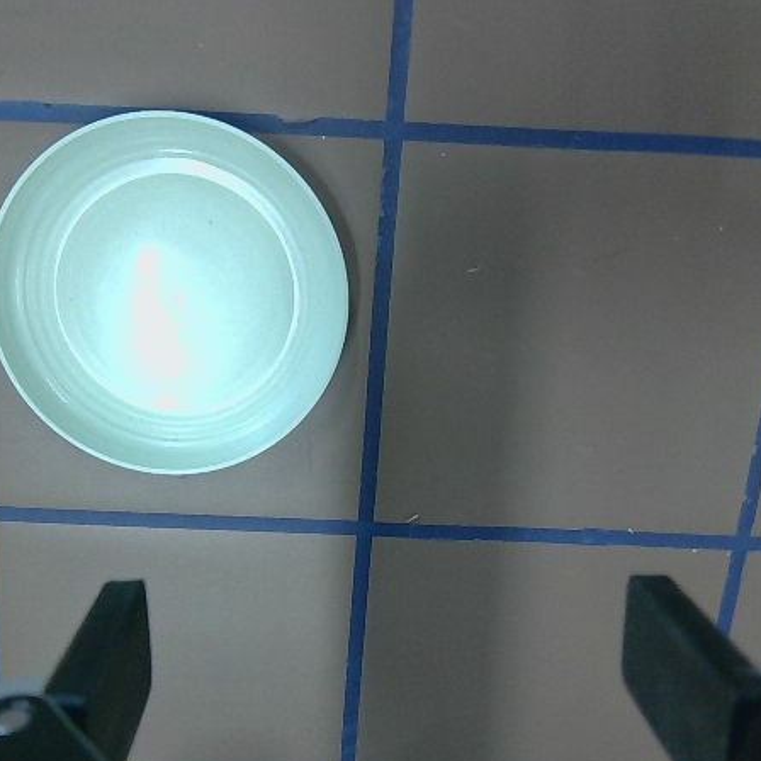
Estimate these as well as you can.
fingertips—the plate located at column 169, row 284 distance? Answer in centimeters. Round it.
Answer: Approximately 32 centimeters.
